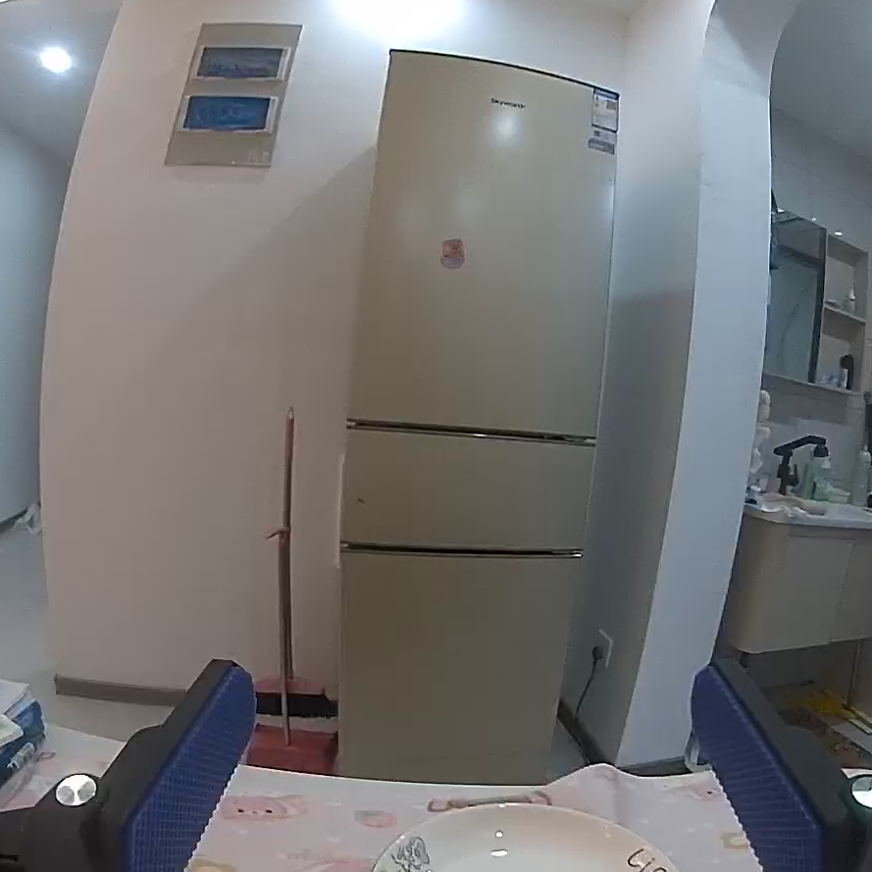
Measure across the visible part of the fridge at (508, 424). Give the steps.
Real span ≈ 51.4 cm
Edge pixels: (349, 410), (596, 433)
Span in pixels = √((596 − 349)² + (433 − 410)²) = 248 px
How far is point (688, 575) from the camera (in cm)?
147.3
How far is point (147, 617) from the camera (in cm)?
158.2
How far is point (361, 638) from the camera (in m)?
1.23
